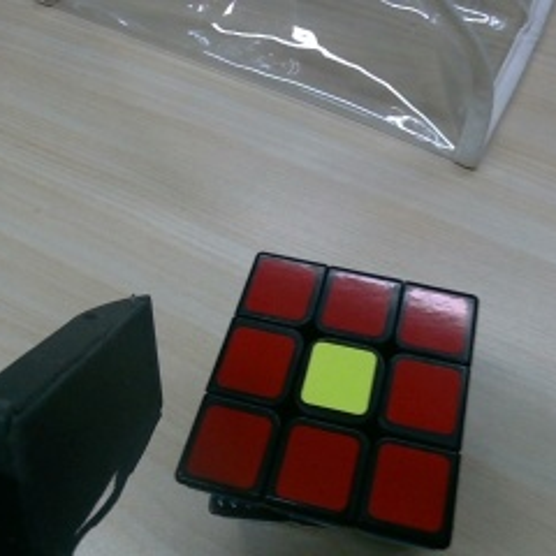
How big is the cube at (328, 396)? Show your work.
True span ≈ 5.5 cm
Endpoints: (210, 377), (462, 418)
Span in pixels = √((462 - 210)² + (418 - 377)²) = 255 px
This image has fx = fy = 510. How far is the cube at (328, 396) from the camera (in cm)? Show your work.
Depth = focal length · true span / span in pixels = 510 · 5.5 / 255 = 11.0 cm
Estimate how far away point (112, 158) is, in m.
0.21
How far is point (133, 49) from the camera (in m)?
0.25
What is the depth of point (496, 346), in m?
0.17
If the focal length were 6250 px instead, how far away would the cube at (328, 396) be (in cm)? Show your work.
Depth = focal length · true span / span in pixels = 6250 · 5.5 / 255 = 134.8 cm
